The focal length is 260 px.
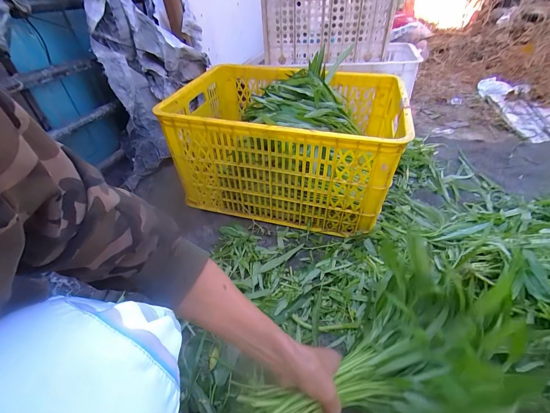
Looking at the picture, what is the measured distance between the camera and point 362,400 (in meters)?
0.359

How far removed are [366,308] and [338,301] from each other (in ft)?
0.191

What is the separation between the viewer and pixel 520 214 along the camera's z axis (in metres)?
0.717

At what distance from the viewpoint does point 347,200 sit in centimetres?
64.9

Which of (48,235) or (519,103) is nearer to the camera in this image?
(48,235)

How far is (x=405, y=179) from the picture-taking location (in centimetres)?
89.6

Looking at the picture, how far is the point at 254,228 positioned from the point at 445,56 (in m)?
1.811

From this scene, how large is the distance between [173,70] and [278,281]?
3.073 ft

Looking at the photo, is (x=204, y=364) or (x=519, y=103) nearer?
(x=204, y=364)

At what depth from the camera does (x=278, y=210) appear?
735 millimetres

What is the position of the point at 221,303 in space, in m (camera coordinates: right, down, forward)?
(-0.066, 0.118, 0.317)

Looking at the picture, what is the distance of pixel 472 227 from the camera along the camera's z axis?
26.84 inches

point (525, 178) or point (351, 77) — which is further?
point (525, 178)

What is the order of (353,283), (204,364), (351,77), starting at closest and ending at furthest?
(204,364)
(353,283)
(351,77)

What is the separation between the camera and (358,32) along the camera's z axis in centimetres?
82.1

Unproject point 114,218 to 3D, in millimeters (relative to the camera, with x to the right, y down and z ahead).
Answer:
(-135, 10, 219)

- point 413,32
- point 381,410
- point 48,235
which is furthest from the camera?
point 413,32

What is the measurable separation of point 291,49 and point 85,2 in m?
0.625

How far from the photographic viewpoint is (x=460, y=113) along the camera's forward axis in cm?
124.4

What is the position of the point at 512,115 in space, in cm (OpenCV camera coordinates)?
(107.8, -41.4, 117.7)

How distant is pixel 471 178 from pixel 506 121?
0.528 meters

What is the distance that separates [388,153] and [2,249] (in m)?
0.553

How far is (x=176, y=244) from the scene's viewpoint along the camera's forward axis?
11.26 inches
